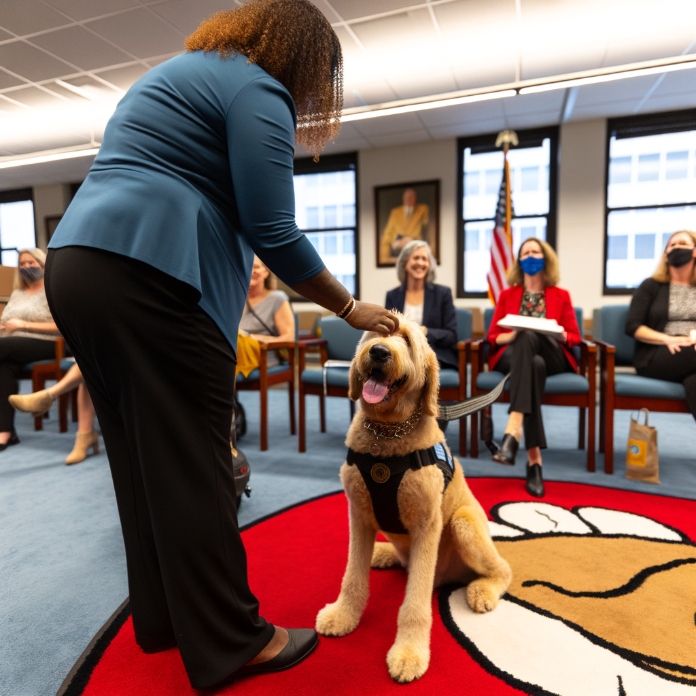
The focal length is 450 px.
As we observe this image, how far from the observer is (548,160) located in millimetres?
6004

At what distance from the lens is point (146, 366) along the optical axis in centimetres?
92

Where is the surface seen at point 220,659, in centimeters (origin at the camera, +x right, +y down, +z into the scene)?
(-29, 70, 102)

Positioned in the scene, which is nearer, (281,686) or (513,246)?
(281,686)

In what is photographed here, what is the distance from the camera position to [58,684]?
119 cm

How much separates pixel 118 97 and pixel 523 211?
206 inches

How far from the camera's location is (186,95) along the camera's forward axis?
0.91 m

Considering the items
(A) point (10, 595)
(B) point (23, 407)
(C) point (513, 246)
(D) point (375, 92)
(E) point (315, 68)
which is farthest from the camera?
(C) point (513, 246)

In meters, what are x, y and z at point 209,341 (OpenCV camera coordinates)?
(-0.30, -0.01, 0.97)

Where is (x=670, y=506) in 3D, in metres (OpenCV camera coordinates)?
(1.58, 0.78, 2.22)

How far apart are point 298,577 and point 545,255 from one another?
2.54 meters

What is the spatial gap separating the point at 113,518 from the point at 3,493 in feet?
2.88

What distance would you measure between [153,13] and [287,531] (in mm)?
4180

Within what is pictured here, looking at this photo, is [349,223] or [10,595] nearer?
[10,595]

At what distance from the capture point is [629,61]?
4488mm

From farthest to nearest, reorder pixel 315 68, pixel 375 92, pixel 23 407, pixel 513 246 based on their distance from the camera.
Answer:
pixel 513 246 > pixel 375 92 > pixel 23 407 > pixel 315 68

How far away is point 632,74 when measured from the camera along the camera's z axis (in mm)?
3482

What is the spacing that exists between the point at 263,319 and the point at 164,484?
2.69 metres

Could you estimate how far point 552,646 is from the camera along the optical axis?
1283mm

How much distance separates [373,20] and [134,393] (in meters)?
4.13

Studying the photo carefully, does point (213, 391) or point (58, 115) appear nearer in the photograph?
point (213, 391)

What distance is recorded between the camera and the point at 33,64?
4.53 metres

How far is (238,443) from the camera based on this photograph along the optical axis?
3498mm
